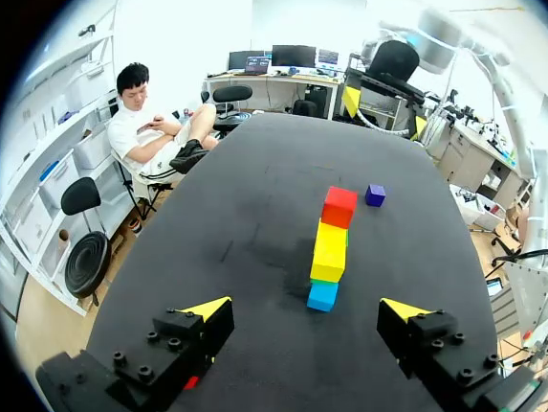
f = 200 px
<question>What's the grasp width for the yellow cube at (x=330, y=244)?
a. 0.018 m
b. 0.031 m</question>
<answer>b</answer>
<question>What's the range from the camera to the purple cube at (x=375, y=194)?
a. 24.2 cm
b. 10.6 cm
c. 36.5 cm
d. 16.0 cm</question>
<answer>c</answer>
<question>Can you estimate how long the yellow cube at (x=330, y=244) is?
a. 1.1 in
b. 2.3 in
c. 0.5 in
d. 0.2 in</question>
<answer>b</answer>
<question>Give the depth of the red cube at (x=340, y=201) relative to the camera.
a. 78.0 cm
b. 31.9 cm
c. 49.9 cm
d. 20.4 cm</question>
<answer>d</answer>
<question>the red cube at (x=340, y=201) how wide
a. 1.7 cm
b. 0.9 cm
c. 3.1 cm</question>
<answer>c</answer>
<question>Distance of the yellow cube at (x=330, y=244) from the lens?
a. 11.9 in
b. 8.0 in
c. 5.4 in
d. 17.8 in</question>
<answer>b</answer>
